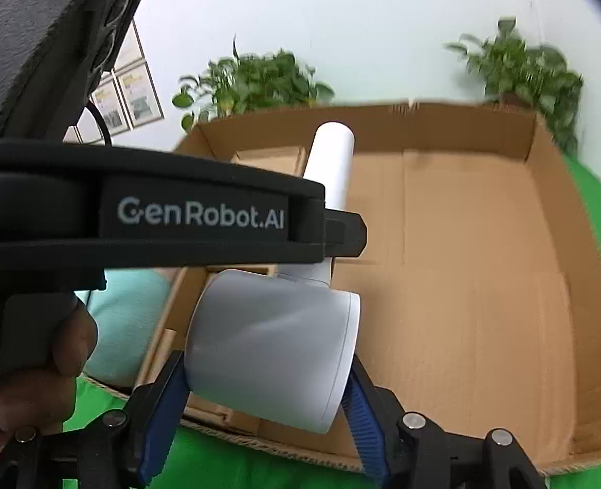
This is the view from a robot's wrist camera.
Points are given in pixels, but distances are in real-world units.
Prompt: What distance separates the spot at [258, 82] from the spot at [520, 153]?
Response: 81.1 cm.

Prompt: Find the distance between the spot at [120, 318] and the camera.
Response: 19.5 cm.

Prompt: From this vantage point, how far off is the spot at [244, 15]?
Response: 94.9 cm.

